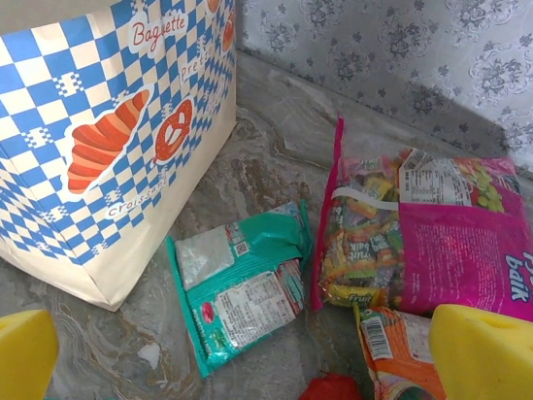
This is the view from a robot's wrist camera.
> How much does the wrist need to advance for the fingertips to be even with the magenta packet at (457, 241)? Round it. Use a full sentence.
For the fingertips to be even with the magenta packet at (457, 241), the arm must advance 9 in.
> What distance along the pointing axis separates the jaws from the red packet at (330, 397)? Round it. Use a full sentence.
In the pointing direction, the distance still to close between the jaws and the red packet at (330, 397) is 5 in.
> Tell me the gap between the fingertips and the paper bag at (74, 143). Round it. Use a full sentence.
The paper bag at (74, 143) sits 6 in from the gripper's fingertips.
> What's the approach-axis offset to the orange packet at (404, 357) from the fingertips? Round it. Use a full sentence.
The axial distance from the jaws to the orange packet at (404, 357) is 5 in.
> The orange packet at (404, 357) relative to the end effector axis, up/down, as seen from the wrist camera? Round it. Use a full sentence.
Looking through the wrist camera, the vertical separation between the gripper's forward line and the orange packet at (404, 357) is 7 in down.
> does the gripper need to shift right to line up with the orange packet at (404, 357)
Yes.
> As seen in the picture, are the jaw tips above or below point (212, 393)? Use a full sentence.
In the picture, the jaw tips are above point (212, 393).
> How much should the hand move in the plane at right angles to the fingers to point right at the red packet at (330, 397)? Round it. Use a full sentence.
The lateral and vertical move bringing the gripper in line with the red packet at (330, 397) is 3 in right and 8 in down.
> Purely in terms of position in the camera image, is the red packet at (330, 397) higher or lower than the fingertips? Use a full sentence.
In the camera image, the red packet at (330, 397) appears lower than the fingertips.
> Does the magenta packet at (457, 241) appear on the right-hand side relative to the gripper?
Yes.
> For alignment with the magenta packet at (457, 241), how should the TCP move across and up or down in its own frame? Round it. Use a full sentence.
In the gripper's frame, pointing the fingers straight at the magenta packet at (457, 241) calls for a shift of 8 in right and 5 in down.
